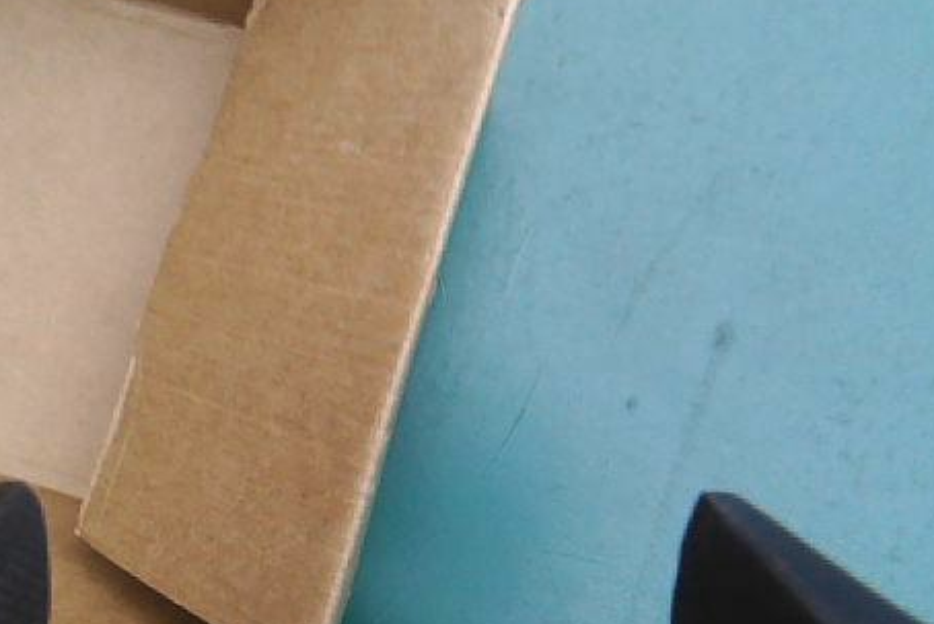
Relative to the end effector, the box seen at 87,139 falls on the left.
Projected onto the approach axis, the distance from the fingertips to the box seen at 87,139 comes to 26.0 cm.
